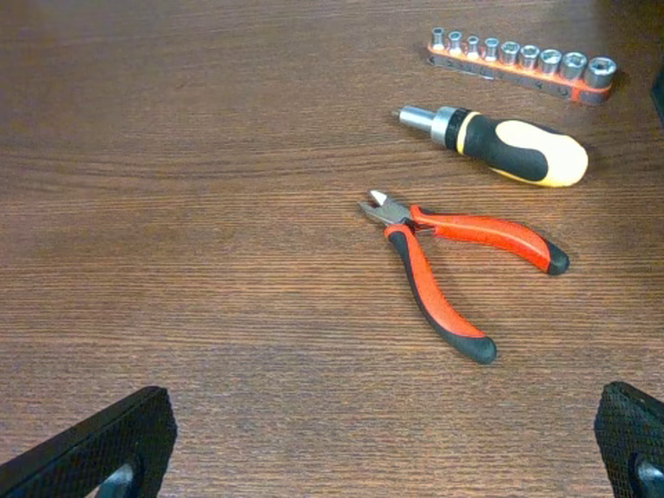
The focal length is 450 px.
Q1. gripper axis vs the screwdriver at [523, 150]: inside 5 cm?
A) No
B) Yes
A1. A

